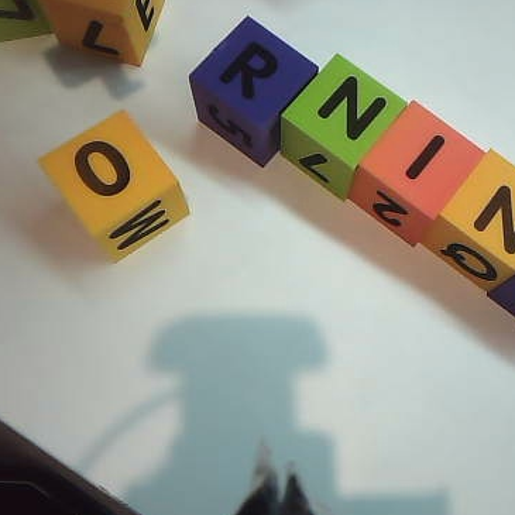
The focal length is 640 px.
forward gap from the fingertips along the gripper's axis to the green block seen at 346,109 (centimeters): 24.9
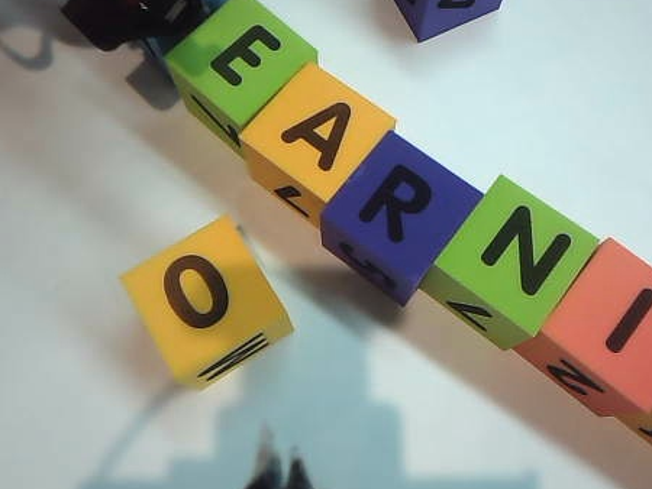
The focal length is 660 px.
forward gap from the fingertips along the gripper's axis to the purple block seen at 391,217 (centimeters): 15.1
